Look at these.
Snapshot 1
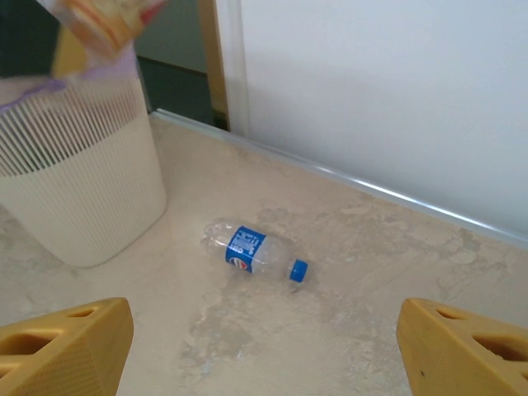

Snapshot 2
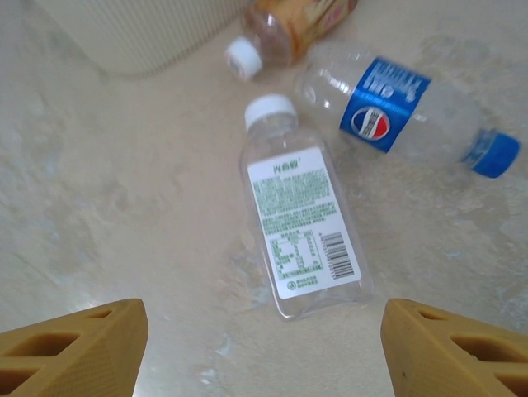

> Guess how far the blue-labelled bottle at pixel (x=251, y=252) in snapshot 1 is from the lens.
457 mm.
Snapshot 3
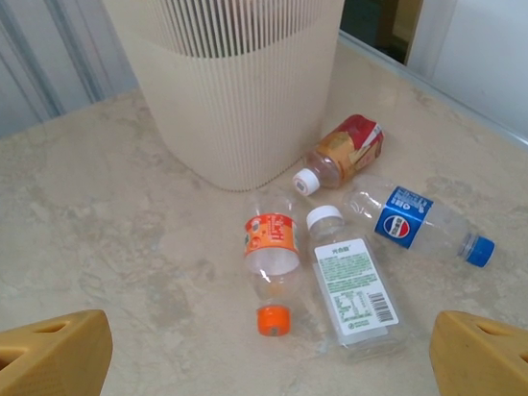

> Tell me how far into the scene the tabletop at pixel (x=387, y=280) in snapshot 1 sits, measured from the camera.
471 mm.
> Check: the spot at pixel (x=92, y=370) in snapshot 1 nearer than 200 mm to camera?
Yes.
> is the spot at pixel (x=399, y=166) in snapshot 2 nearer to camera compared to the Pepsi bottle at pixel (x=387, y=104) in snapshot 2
No.
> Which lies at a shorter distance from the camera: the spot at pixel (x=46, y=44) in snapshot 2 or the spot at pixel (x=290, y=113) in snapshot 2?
The spot at pixel (x=290, y=113) in snapshot 2.
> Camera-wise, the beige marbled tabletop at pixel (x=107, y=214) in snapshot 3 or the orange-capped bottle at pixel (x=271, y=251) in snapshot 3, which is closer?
The orange-capped bottle.
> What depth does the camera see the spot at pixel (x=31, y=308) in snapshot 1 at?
460 mm.
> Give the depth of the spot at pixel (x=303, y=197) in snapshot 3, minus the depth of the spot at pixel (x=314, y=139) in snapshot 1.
-245 mm.
